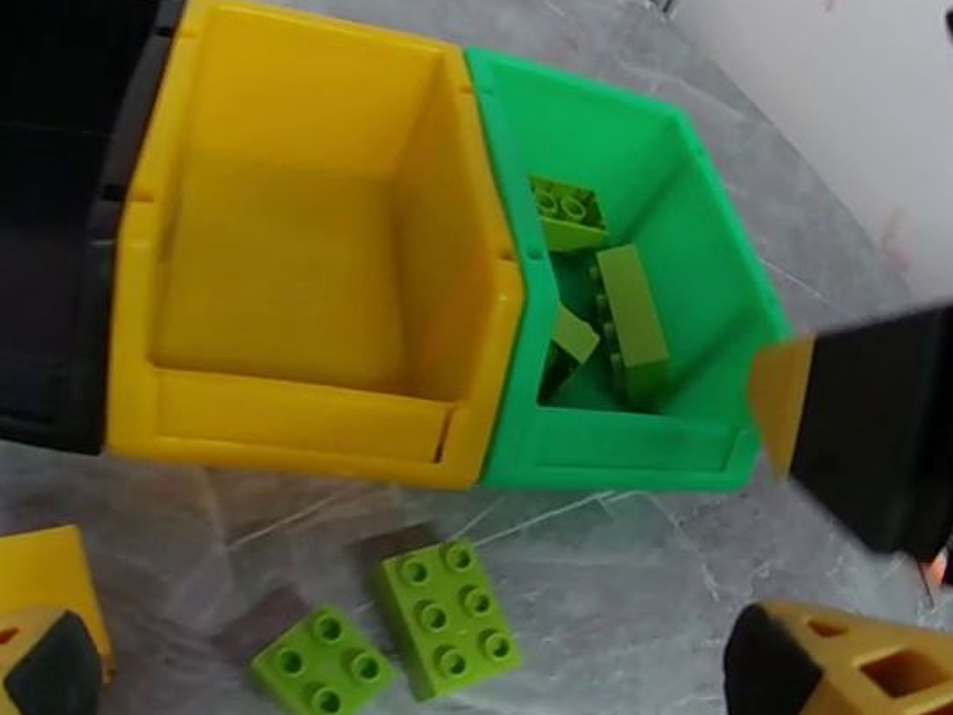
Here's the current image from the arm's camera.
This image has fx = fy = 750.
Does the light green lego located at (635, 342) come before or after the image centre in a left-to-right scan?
after
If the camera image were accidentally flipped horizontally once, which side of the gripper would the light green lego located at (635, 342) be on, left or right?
left
